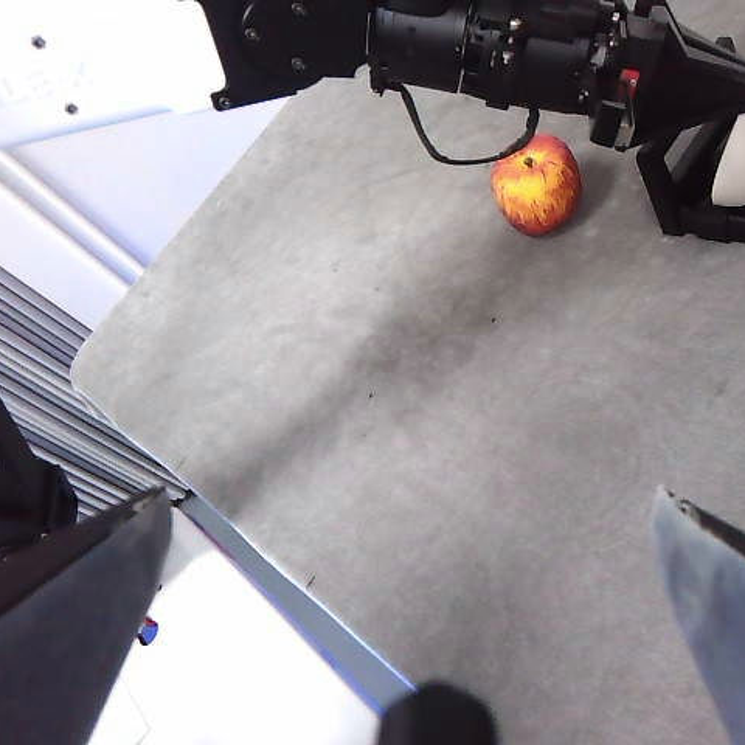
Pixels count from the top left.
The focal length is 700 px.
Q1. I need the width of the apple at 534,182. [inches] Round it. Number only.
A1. 3

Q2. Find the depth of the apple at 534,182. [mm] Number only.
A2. 538

